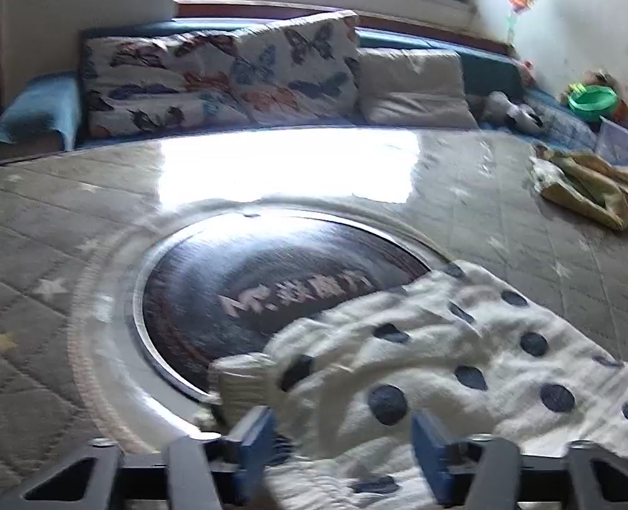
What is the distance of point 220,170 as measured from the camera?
0.500 meters

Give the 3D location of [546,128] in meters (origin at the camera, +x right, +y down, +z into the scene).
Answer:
(1.212, -0.700, 2.200)

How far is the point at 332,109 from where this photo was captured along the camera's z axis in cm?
194.8

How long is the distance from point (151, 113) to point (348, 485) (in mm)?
1620

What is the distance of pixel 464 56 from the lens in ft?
7.225

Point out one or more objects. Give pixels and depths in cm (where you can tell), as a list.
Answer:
- round glass inset (267, 288)
- crumpled yellow cloth (592, 181): 57.4 cm

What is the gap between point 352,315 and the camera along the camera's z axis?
0.249m

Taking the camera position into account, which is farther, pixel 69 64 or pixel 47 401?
pixel 69 64

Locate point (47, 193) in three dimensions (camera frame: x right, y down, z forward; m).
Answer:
(-0.273, -0.069, 0.423)

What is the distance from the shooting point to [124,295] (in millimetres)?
305

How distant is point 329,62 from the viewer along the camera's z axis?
1.883 metres

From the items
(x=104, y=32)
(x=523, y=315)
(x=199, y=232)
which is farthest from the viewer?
(x=104, y=32)

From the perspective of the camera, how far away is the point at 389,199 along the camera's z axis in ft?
1.582

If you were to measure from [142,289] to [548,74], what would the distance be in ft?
9.125

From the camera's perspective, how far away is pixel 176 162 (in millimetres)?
509

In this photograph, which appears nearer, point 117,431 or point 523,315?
point 117,431

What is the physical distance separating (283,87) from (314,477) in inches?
72.75

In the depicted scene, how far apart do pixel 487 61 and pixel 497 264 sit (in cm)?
230.4
